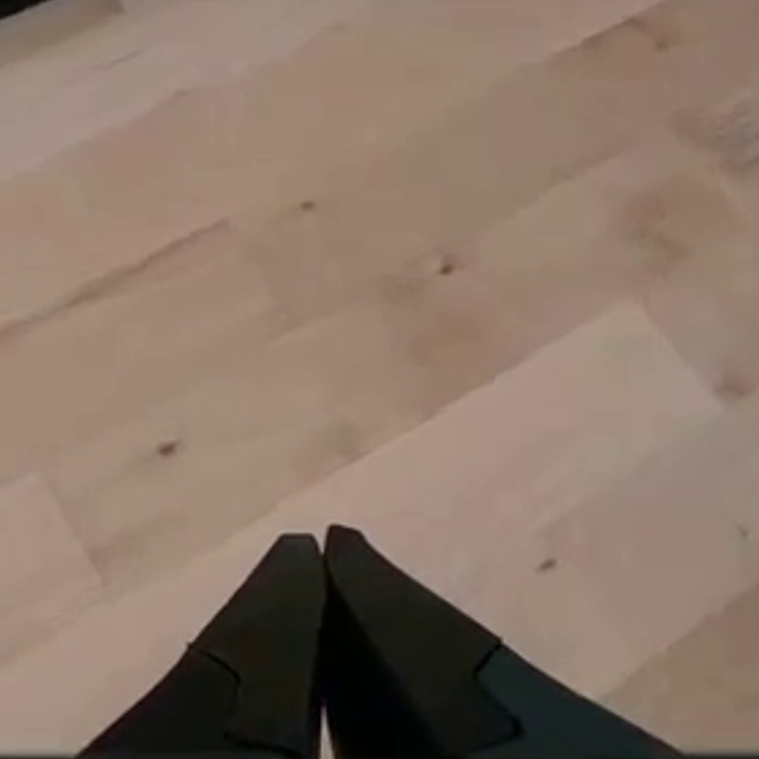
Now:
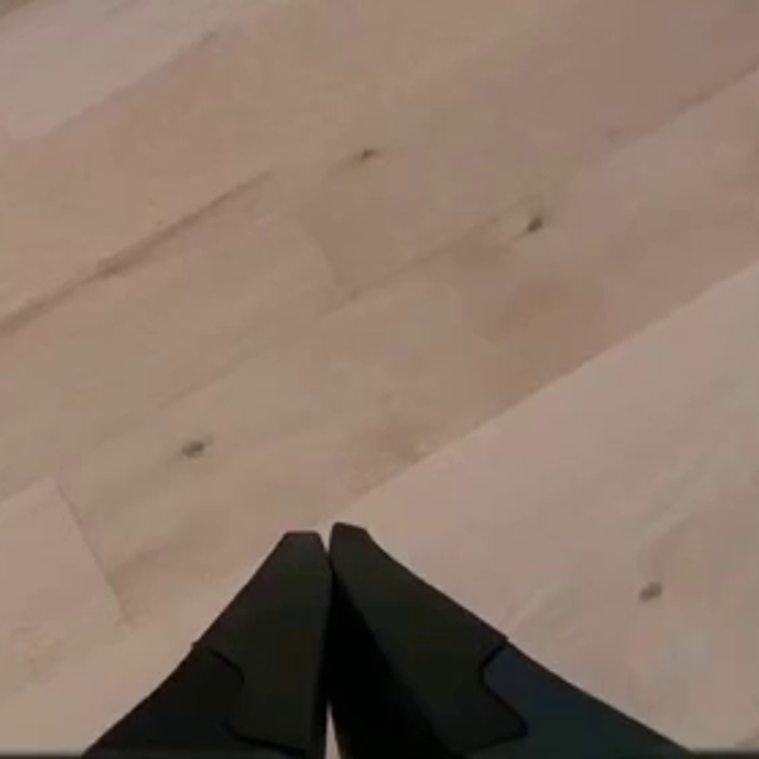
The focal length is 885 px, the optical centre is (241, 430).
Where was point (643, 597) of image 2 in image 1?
[541, 569]
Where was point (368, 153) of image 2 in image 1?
[308, 206]
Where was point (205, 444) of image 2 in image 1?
[176, 445]
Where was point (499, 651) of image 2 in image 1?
on the gripper
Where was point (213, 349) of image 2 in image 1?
[179, 364]
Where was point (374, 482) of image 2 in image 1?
[318, 478]
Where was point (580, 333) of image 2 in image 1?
[484, 357]
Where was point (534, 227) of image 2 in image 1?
[445, 270]
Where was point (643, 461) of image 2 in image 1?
[536, 460]
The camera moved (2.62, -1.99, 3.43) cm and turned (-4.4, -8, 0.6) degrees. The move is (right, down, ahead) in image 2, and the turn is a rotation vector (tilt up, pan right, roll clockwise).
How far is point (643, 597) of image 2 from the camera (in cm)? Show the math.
In image 1: (541, 569)
Lens distortion: small
Corrected for the turn = (541, 569) rotated by (4.4, 8, -0.6) degrees = (684, 502)
Disparity in y = 502 - 597 = -95 px
Pixels from centre = 502 - 430 = 72 px
Depth = (focal length * move down - pixels from centre * move ahead) / disparity = (885 * (-1.99) - 72 * 3.43) / (-95) = (-1761.15 - 246.96) / (-95) = -2008.11 / (-95) = 21.1 cm
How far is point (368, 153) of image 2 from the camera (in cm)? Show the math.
In image 1: (308, 206)
Lens distortion: small
Corrected for the turn = (308, 206) rotated by (4.4, 8, -0.6) degrees = (435, 125)
Disparity in x = 435 - 368 = 67 px
Pixels from centre = 435 - 241 = 194 px
Depth = (focal length * move right - pixels from centre * move ahead) / disparity = (885 * 2.62 - 194 * 3.43) / 67 = (2318.7 - 665.42) / 67 = 1653.28 / 67 = 24.7 cm
